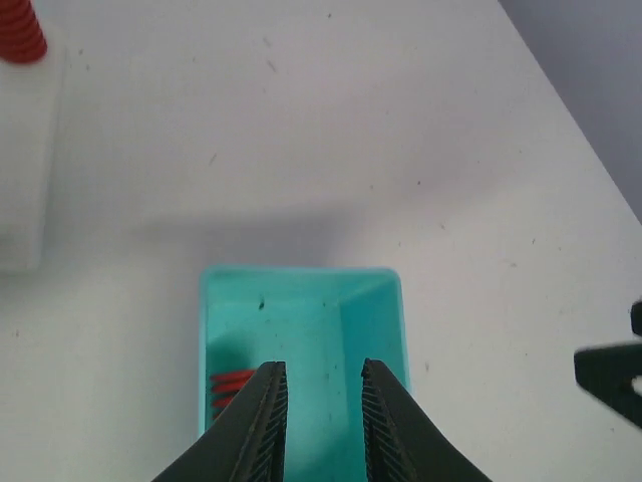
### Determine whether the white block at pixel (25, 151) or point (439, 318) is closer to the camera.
the white block at pixel (25, 151)

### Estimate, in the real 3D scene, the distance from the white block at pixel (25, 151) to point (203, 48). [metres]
approx. 0.142 m

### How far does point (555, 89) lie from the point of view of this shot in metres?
approx. 0.475 m

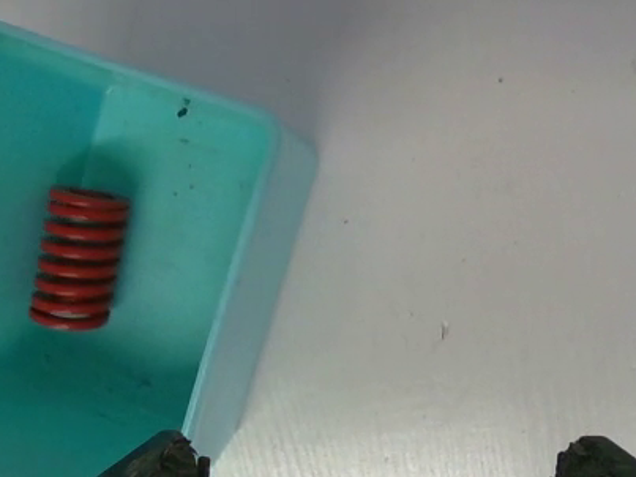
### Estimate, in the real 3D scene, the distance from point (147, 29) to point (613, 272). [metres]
approx. 0.203 m

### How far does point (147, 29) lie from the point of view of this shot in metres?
approx. 0.253 m

